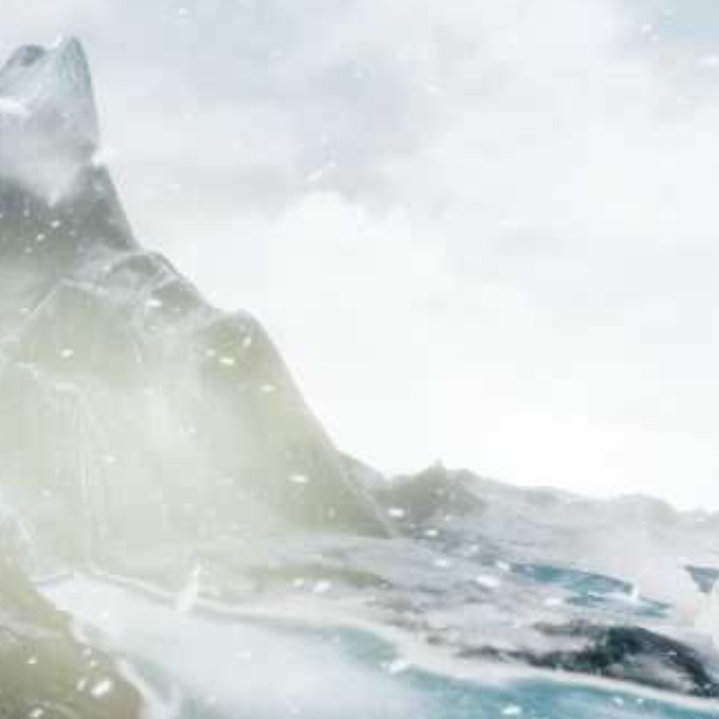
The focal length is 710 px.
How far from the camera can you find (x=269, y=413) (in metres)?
33.4

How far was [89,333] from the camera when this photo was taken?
30347 mm

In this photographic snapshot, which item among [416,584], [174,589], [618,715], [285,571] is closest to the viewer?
[618,715]

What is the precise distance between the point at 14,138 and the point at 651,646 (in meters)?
48.9

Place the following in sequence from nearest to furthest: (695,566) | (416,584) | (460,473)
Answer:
(416,584)
(695,566)
(460,473)

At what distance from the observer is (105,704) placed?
8951 mm

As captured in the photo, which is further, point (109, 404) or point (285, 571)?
point (109, 404)

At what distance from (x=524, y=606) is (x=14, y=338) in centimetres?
2241

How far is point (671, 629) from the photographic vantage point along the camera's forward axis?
19880mm

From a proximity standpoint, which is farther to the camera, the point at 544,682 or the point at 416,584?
the point at 416,584

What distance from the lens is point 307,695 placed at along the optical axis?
38.9 ft

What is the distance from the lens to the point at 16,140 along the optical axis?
4779 centimetres

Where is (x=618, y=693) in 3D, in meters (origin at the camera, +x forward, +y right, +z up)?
(14.04, 4.92, -6.51)

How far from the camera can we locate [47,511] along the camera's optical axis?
19.5m

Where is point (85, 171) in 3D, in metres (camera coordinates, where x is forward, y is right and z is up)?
(47.42, -18.82, 12.65)

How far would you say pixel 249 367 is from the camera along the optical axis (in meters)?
34.7

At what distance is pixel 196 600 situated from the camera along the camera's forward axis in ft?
54.6

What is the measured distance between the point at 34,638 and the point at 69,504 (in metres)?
10.9

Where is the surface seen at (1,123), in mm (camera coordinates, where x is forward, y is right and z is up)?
(47774, -24969, 16285)

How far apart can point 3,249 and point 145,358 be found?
52.9ft

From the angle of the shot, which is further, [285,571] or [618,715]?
[285,571]

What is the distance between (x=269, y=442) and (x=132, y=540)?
10.8 metres

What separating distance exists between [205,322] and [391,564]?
18546mm
